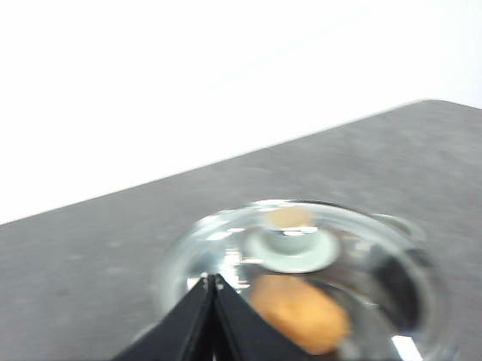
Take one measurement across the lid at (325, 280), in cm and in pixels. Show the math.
Actual span ≈ 23.5 cm
Edges: (172, 247), (445, 306)
Span in the image = √((445 − 172)² + (306 − 247)²) = 279 px
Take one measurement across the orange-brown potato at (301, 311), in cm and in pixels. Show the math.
Actual span ≈ 9.3 cm
Edges: (257, 278), (340, 340)
Span in the image = √((340 − 257)² + (340 − 278)²) = 104 px
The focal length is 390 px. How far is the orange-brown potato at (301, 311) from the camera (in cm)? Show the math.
Distance = focal length × actual span / span in the image = 390 × 9.3 / 104 = 34.9 cm
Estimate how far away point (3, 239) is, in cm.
70.3
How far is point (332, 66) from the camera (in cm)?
91.7
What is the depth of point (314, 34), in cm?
86.0
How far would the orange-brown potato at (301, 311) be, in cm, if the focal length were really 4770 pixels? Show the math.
Distance = focal length × actual span / span in the image = 4770 × 9.3 / 104 = 426.5 cm
